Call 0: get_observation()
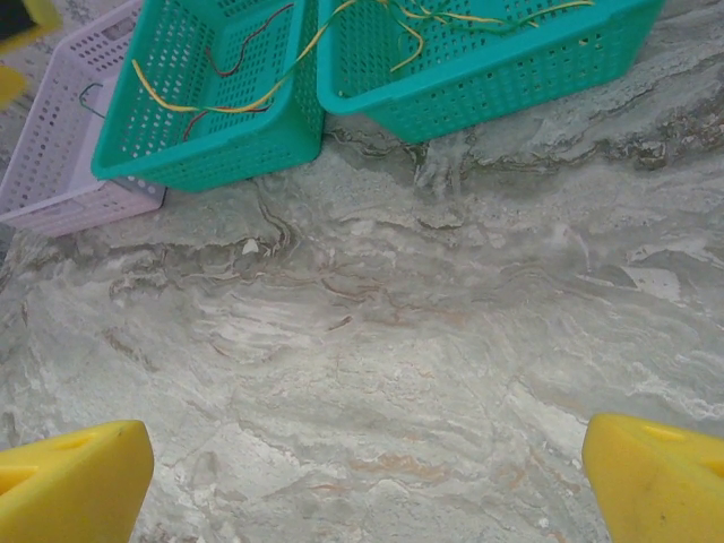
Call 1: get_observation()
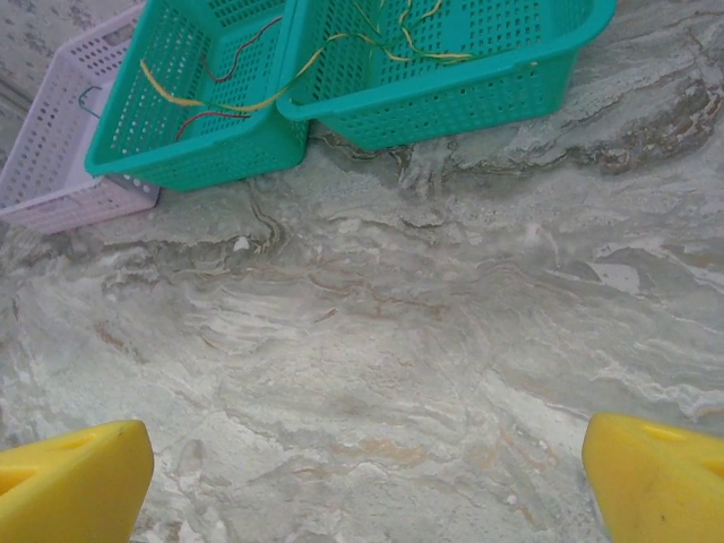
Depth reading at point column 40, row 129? 686 millimetres
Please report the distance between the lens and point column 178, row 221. 551 millimetres
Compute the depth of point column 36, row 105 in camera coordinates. 685 millimetres
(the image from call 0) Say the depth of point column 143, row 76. 510 millimetres
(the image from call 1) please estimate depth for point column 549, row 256 339 millimetres
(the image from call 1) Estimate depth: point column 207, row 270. 495 millimetres
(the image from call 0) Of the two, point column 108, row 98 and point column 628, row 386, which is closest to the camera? Point column 628, row 386
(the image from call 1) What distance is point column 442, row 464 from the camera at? 315 millimetres
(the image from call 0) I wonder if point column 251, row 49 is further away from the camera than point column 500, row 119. Yep
